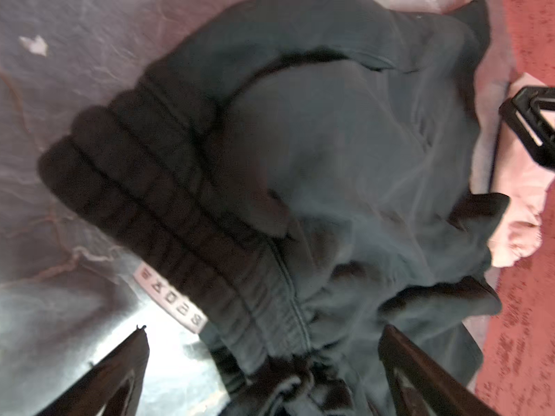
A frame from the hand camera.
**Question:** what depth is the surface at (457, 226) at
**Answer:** It's 302 mm away.

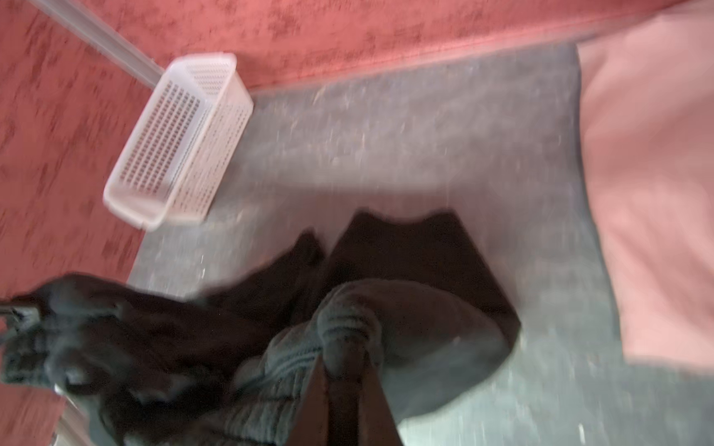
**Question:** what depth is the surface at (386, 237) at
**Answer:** It's 398 mm away.

